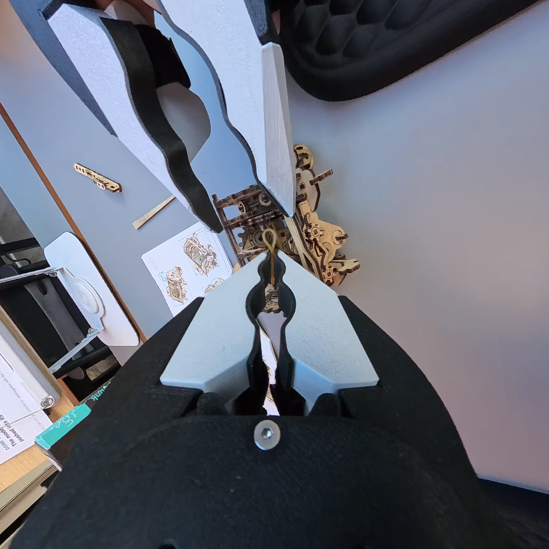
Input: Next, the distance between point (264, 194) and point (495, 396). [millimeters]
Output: 233
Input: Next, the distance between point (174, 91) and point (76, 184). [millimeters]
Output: 292
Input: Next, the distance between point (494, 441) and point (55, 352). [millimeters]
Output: 1480
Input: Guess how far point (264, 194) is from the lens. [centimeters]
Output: 10.8
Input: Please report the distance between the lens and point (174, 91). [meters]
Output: 0.119
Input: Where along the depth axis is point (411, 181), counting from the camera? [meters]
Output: 0.149
